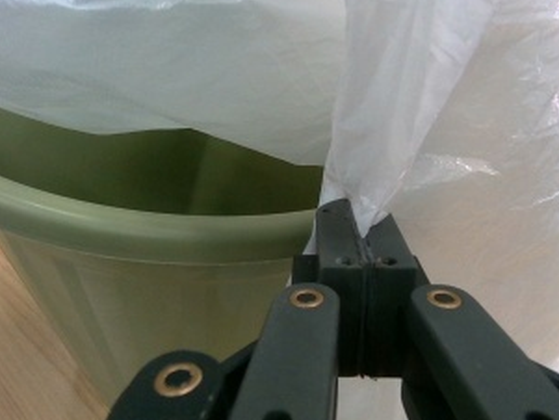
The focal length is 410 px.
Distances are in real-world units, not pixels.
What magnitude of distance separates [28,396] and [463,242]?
0.873ft

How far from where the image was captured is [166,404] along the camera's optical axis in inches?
2.06

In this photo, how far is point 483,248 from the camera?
0.401ft

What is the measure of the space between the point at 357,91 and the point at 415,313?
0.211ft

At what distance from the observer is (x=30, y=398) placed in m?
0.25

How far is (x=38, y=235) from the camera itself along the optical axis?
0.12m

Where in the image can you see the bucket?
[108,218]

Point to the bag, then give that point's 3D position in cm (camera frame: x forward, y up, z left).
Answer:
[478,127], at (10.9, 2.3, -5.6)

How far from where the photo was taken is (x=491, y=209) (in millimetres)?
116

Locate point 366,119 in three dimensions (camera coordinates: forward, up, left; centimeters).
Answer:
(10.8, 2.4, -2.4)

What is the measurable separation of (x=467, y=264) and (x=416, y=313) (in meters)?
0.07

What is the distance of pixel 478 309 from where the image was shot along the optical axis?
0.07 m

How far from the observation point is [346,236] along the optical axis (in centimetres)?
8.9

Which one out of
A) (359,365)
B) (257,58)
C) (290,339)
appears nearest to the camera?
(290,339)

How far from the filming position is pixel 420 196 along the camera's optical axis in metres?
0.11

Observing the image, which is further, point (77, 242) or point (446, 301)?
point (77, 242)

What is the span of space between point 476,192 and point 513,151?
0.054ft

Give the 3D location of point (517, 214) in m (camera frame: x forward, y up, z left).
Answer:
(0.119, -0.001, -0.074)

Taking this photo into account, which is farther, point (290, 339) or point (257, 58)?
point (257, 58)
